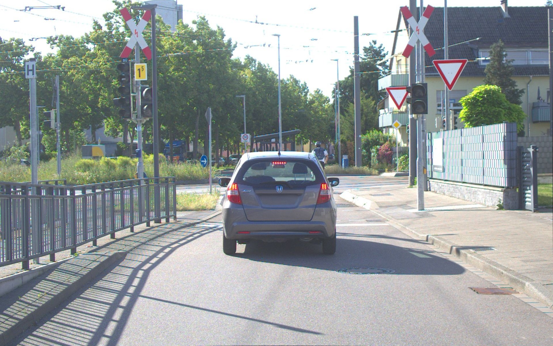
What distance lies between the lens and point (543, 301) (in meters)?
10.2

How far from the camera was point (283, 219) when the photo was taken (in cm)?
1369

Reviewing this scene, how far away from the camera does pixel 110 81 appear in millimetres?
73332

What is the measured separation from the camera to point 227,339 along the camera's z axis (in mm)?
8188

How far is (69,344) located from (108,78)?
67.2 m

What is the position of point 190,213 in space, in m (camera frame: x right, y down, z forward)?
(-2.09, 1.08, 24.45)

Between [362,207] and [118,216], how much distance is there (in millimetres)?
11773

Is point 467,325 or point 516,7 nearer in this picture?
point 467,325

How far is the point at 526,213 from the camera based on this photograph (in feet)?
68.3

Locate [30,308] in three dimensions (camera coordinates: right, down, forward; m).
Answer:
(-2.21, 1.25, 8.95)

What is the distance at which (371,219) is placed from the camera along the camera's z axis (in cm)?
2236

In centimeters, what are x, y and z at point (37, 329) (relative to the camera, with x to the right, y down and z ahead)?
(-205, 137, 850)

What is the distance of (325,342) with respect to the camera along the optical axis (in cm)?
806

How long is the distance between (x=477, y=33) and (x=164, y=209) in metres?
53.3

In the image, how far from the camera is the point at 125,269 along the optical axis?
42.2ft

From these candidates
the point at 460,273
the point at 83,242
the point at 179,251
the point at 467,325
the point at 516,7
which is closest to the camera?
the point at 467,325

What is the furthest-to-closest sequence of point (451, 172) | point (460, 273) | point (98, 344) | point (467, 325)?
1. point (451, 172)
2. point (460, 273)
3. point (467, 325)
4. point (98, 344)

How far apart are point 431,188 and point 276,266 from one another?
18.6 meters

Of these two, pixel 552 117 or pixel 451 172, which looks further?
pixel 552 117

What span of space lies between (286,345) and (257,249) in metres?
5.86

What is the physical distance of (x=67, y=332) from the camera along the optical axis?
329 inches

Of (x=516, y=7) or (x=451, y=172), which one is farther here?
(x=516, y=7)

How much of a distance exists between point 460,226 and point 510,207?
3314 millimetres
